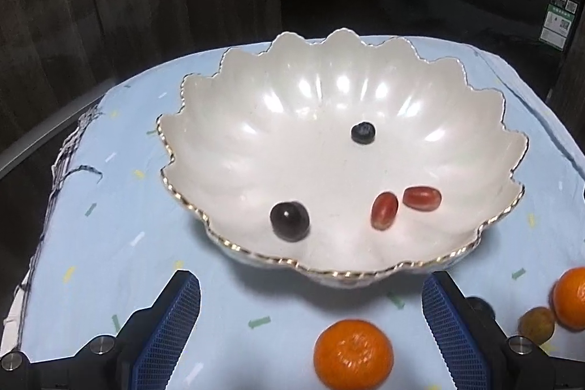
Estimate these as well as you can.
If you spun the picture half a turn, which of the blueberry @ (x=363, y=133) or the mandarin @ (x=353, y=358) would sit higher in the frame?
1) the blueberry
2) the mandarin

2

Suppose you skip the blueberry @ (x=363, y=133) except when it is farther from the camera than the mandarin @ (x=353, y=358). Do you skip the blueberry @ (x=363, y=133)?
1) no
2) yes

1

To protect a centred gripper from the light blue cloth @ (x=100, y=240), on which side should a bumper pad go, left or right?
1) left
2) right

1

